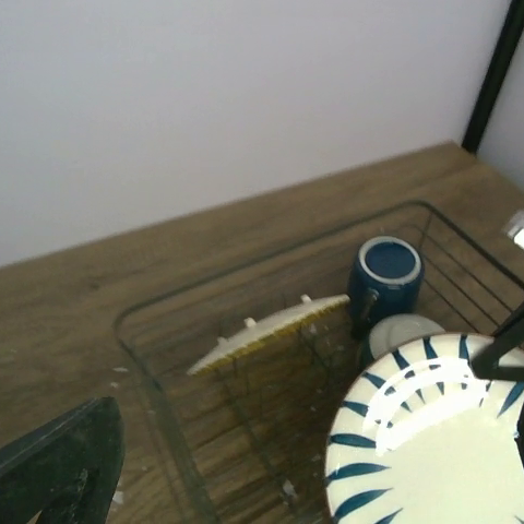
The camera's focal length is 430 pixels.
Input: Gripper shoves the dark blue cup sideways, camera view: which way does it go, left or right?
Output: right
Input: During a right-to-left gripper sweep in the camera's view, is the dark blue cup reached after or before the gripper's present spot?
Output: before
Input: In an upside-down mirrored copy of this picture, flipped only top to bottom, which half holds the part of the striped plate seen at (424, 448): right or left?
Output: right
